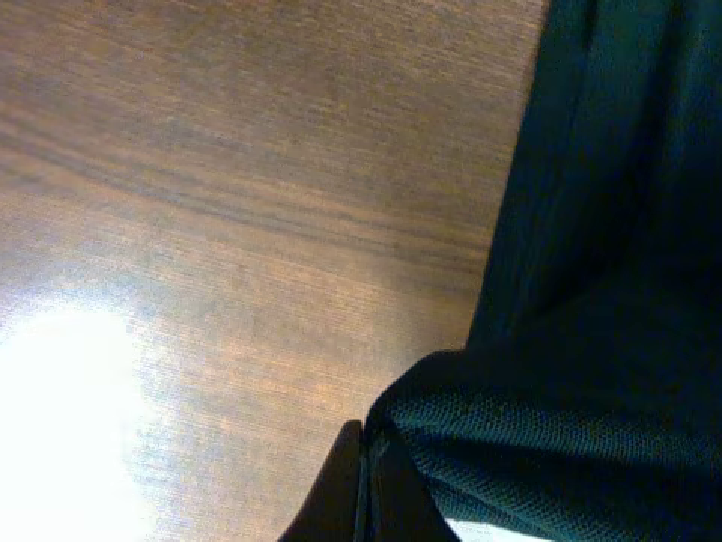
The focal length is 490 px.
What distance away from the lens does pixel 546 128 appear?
205 mm

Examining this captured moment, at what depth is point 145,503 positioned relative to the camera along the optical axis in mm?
263

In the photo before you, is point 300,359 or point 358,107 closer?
point 358,107

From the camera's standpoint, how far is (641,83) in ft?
0.661

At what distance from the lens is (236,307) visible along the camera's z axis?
0.761 ft

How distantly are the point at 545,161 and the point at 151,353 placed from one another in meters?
0.204

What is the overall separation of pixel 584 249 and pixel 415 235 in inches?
3.03

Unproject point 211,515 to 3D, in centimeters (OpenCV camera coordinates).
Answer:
(-8.0, 13.1, 26.3)

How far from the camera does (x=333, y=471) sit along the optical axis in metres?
0.071

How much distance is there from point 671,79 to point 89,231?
0.264 meters

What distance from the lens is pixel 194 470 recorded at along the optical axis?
0.840 feet

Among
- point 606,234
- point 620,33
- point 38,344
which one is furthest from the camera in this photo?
point 38,344

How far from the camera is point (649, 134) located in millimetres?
207

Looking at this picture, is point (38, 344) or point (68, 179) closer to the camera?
point (68, 179)

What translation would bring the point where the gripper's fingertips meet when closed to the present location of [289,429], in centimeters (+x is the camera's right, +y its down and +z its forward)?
(-3.8, 4.6, 15.2)

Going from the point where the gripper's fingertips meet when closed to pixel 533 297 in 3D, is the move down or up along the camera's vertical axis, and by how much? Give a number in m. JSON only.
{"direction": "up", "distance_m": 0.022}

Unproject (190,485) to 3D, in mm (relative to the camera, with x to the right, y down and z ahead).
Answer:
(-90, 113, 259)

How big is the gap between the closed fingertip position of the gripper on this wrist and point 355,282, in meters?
0.134

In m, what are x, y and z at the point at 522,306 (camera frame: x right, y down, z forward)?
(0.075, 0.016, 0.224)

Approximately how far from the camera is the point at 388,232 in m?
0.220

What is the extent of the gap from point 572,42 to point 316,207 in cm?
12.7

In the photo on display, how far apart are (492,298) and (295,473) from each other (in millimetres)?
135

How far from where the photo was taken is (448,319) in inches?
9.01

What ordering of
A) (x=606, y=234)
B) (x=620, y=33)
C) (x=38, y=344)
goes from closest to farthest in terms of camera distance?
(x=620, y=33) < (x=606, y=234) < (x=38, y=344)

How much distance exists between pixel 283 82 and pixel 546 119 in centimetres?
11.2

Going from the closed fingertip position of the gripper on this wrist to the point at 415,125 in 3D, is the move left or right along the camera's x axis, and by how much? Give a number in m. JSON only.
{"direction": "right", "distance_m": 0.022}
